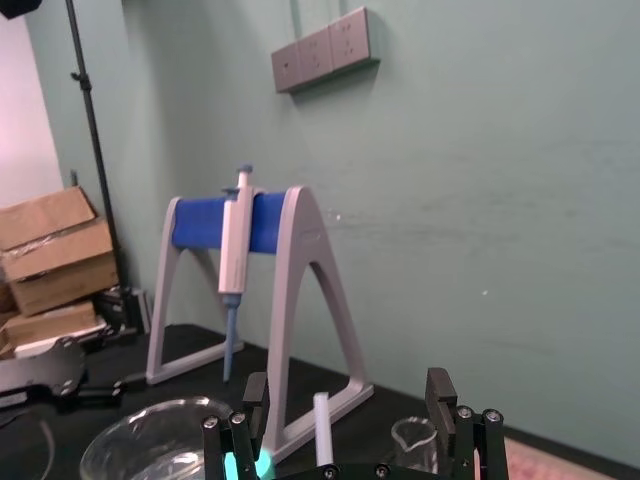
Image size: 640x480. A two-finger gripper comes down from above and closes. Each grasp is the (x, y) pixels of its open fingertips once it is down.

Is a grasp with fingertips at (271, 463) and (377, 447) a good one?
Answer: Yes

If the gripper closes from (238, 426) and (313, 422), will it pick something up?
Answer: No

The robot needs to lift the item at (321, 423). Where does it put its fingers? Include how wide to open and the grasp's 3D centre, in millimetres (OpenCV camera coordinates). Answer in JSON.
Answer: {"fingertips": [[296, 464], [356, 459]], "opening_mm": 29, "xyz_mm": [1, 105, 190]}

